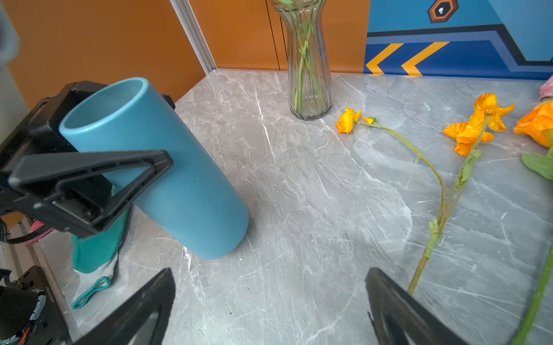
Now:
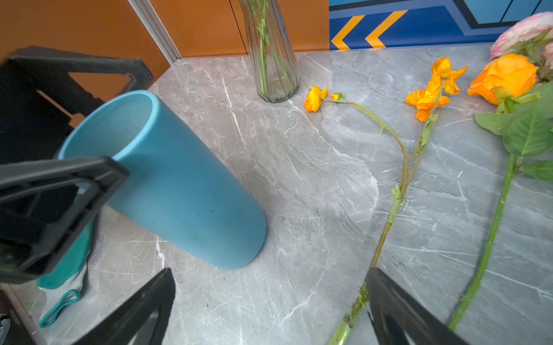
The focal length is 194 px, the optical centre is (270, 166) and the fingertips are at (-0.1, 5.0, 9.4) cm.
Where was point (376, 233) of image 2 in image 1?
[409, 265]
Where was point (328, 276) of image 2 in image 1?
[356, 303]
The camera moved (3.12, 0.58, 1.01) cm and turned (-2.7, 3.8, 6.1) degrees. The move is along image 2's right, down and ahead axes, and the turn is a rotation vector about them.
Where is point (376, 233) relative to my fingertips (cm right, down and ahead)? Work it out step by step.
Match in image 1: (409, 265)
Lens distortion: small
Corrected for the turn = (409, 265) rotated by (2.7, -3.8, -6.1) degrees = (396, 236)
Shift in x = 396 - 376 = 20 px
Pixels from centre = 396 - 270 = 126 px
Depth = (focal length · move right - pixels from centre · move ahead) / shift = (194 · 3.12 - 126 · 1.01) / 20 = (605.28 - 127.26) / 20 = 478.02 / 20 = 23.9 cm
Right of the camera ≈ 13.1 cm
Down from the camera ≈ 7.7 cm
Offset = (right, down, depth) - fingertips = (13.1, 7.7, 23.9) - (-0.1, 5.0, 9.4) = (13.2, 2.7, 14.5) cm
Between the fingers? no
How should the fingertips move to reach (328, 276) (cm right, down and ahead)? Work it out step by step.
Match in image 1: (356, 303)
Lens distortion: small
Corrected for the turn = (356, 303) rotated by (2.7, -3.8, -6.1) degrees = (351, 278)
Shift in x = 351 - 328 = 23 px
Pixels from centre = 351 - 270 = 81 px
Depth = (focal length · move right - pixels from centre · move ahead) / shift = (194 · 3.12 - 81 · 1.01) / 23 = (605.28 - 81.81) / 23 = 523.47 / 23 = 22.8 cm
Right of the camera ≈ 6.9 cm
Down from the camera ≈ 12.2 cm
Offset = (right, down, depth) - fingertips = (6.9, 12.2, 22.8) - (-0.1, 5.0, 9.4) = (7.0, 7.2, 13.4) cm
Between the fingers? no
